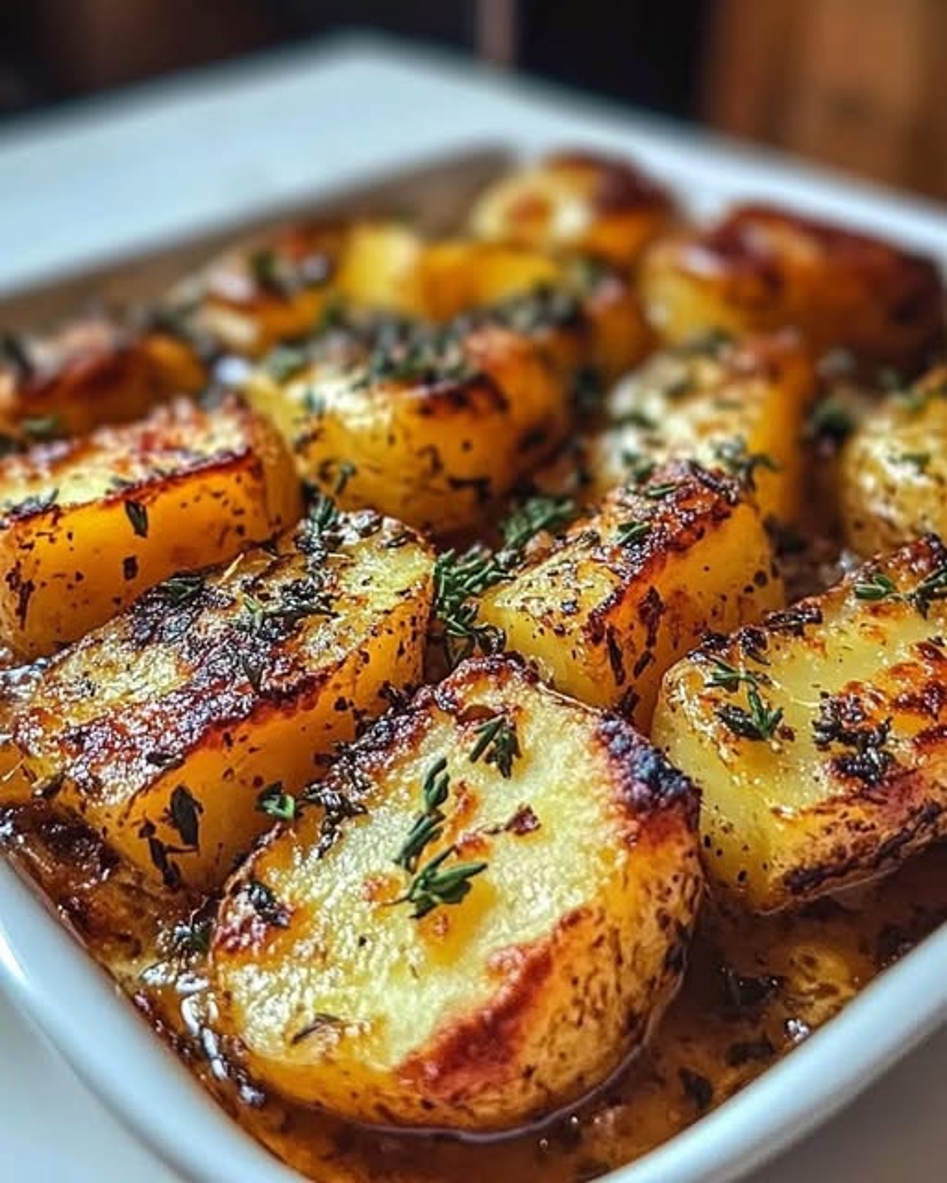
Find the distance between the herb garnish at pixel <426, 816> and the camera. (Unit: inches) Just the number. 9.9
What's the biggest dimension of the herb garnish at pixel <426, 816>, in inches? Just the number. 0.5
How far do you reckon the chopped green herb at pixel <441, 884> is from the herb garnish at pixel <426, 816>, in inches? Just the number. 0.4
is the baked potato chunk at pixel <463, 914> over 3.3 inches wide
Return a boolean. False
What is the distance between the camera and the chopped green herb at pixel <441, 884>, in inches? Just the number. 9.6
